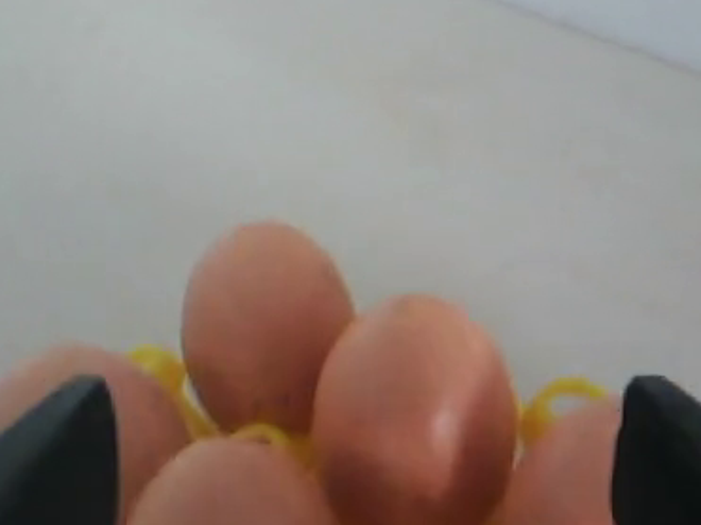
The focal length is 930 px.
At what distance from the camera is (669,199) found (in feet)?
1.044

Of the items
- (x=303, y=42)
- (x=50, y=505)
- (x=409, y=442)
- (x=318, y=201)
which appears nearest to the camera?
(x=50, y=505)

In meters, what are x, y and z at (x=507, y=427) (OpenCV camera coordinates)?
(0.031, 0.033, 0.189)

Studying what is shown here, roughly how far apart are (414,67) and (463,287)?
15.7cm

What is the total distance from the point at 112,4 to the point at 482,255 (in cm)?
33.7

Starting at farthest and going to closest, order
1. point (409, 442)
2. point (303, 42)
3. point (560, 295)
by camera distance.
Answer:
point (303, 42) > point (560, 295) > point (409, 442)

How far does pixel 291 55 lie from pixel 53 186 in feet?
0.433

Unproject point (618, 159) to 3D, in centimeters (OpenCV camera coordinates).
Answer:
(9.9, -3.8, 34.1)

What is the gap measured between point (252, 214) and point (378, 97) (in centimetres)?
9.1

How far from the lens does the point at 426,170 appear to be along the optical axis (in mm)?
358

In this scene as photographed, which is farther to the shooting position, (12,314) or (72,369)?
(12,314)

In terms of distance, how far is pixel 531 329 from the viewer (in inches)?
11.17

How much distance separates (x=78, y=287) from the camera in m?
0.343

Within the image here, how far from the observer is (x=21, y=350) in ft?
1.054

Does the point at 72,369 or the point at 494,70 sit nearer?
the point at 72,369

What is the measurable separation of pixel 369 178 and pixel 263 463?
0.678 feet

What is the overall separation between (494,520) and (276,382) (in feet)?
0.183

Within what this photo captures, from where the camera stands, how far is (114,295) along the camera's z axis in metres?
0.335

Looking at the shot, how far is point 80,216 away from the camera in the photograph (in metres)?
0.379

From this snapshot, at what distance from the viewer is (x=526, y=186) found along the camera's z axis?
0.339 m

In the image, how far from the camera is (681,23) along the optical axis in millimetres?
364

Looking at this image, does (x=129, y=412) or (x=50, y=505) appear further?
(x=129, y=412)

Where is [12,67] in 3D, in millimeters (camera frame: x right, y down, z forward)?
(-183, -106, 505)
